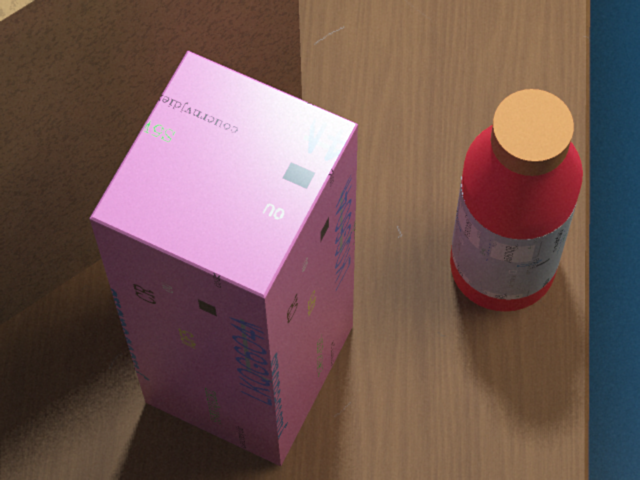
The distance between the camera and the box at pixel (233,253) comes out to 0.607 m.
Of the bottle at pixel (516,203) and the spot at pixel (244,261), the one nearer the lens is the spot at pixel (244,261).
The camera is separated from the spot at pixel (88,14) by 0.647 m.
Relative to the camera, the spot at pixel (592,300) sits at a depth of 1.573 m.
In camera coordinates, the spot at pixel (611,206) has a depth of 1.607 m.
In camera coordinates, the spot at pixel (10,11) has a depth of 0.616 m.
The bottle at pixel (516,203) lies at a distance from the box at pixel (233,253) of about 0.151 m.
